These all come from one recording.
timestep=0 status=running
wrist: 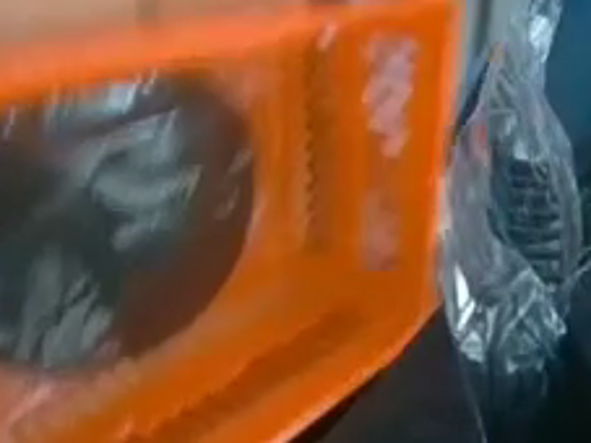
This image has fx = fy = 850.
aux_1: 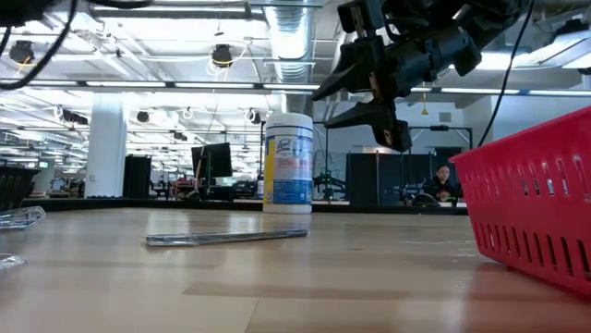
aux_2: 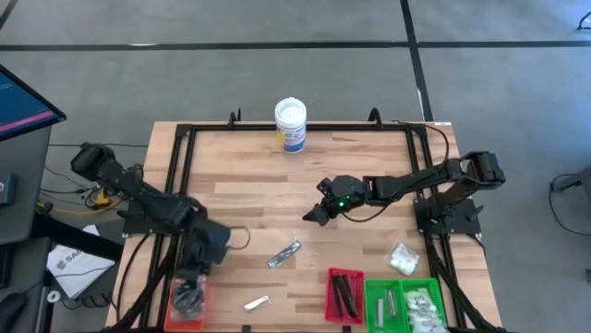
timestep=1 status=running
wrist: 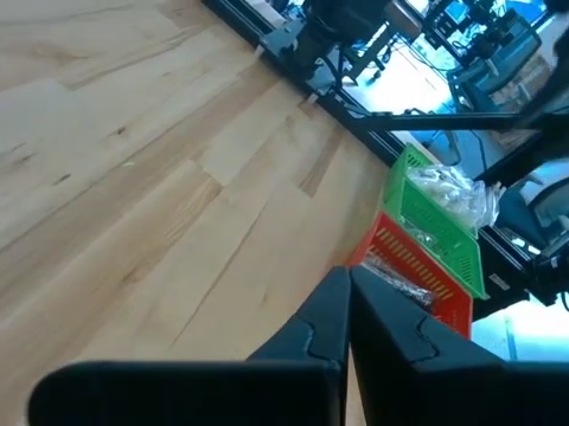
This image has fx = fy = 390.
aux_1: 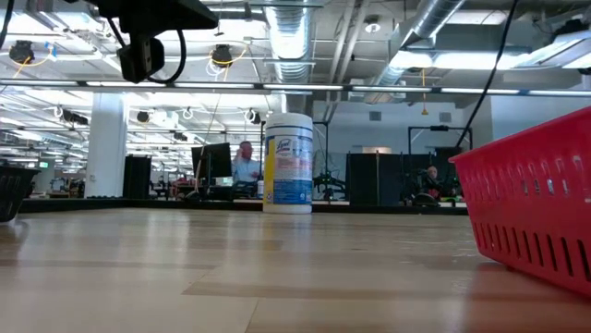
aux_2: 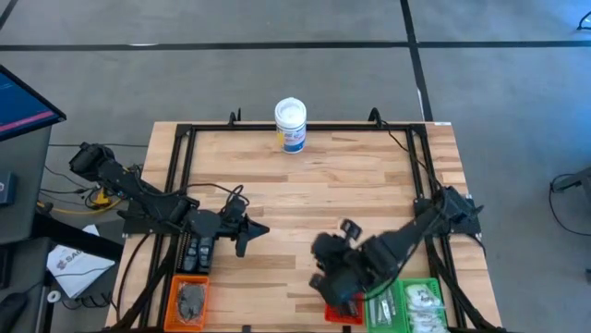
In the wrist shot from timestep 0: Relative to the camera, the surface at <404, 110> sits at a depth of 237 millimeters.
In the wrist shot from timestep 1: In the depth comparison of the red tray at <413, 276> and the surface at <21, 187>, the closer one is the surface at <21, 187>.
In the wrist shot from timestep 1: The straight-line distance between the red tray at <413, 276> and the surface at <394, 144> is 279 millimeters.
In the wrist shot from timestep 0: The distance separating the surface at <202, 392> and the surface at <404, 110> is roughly 94 millimeters.
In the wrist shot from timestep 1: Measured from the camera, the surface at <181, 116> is 419 millimeters away.
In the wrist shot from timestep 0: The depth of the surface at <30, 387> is 215 millimeters.
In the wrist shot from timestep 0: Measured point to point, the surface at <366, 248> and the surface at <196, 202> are 54 millimeters apart.
